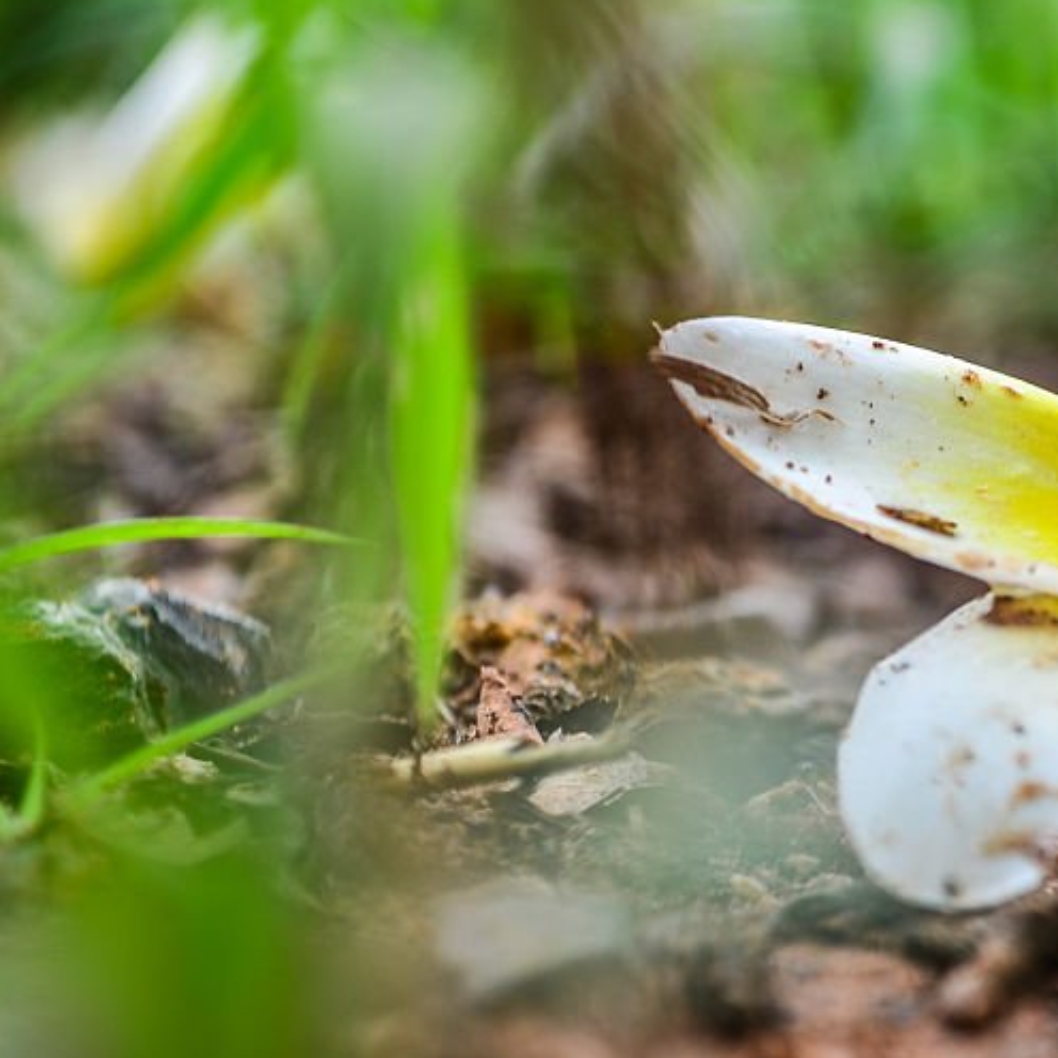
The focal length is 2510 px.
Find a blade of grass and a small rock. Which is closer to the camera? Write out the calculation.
Blade of grass: at (431, 446), depth ≈ 16.1 cm
Small rock: at (523, 935), depth ≈ 14.0 cm
Depths: 14.0 < 16.1
Closer to the camera: small rock
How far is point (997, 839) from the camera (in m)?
0.141
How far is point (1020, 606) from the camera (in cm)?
15.1
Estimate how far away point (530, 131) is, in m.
0.192
